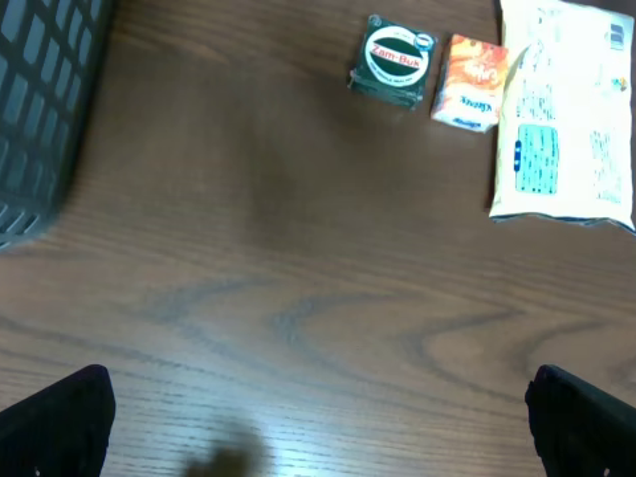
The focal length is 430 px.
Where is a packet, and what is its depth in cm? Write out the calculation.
Position in the image: (566, 114)
Endpoints: (501, 111), (631, 119)
Size in the image = sqrt((631 - 501)^2 + (119 - 111)^2) = 130 px
Physical size: about 11.7 cm
Depth = focal length * physical size / size in the image = 430 * 11.7 / 130 = 38.7 cm
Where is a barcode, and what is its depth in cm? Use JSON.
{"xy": [615, 35], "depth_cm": 37.7}
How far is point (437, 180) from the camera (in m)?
0.379
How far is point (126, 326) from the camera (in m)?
0.333
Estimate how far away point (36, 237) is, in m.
0.333
